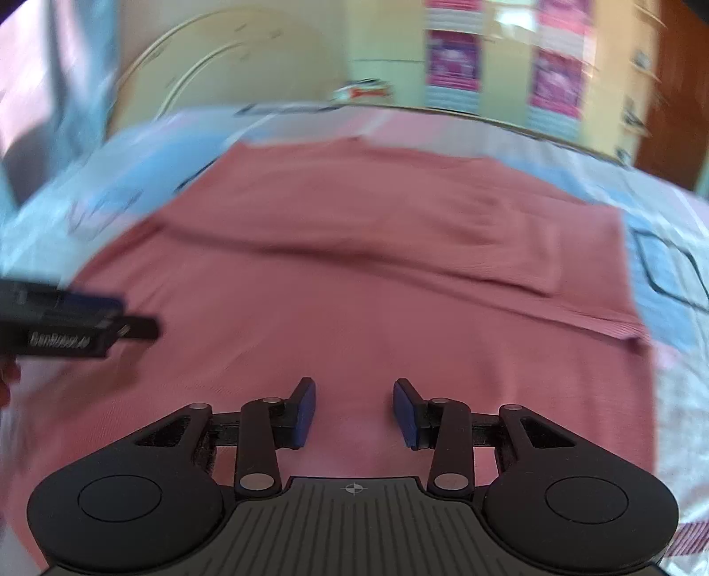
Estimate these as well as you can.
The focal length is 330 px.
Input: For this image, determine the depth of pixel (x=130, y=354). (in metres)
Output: 0.190 m
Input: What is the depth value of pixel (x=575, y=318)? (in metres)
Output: 0.189 m
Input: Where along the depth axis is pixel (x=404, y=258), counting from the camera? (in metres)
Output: 0.237 m
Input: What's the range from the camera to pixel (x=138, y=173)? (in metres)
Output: 0.448 m
